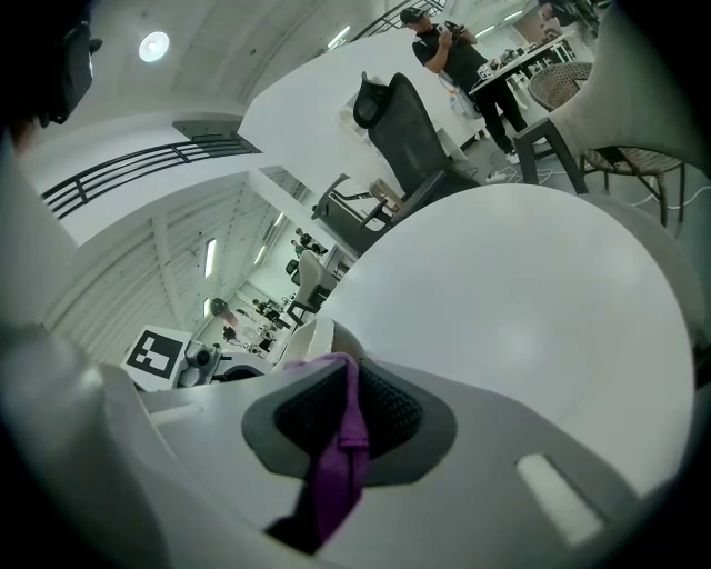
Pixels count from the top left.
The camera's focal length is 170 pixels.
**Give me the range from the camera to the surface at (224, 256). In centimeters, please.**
roughly 358.3 centimeters

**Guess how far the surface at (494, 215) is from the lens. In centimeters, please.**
roughly 13.2 centimeters

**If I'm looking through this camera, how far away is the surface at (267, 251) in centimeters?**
roughly 460.2 centimeters

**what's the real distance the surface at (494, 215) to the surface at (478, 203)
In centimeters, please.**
roughly 3.8 centimeters

